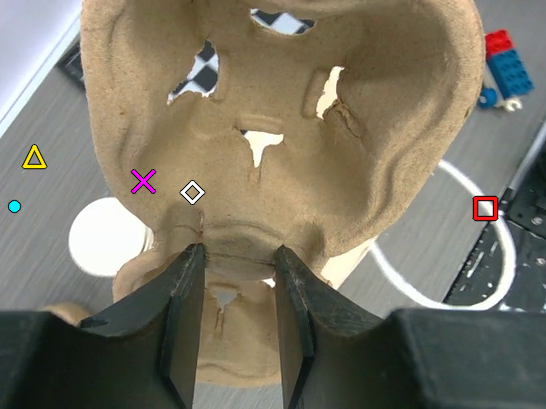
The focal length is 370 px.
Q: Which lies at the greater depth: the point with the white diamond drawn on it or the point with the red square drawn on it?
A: point with the red square drawn on it
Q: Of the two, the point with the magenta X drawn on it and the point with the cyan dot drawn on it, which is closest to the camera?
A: point with the magenta X drawn on it
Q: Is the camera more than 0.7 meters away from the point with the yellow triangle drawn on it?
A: No
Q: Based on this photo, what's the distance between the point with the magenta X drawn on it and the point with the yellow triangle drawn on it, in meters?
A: 0.553
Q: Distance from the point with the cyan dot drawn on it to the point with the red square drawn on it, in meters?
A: 0.702
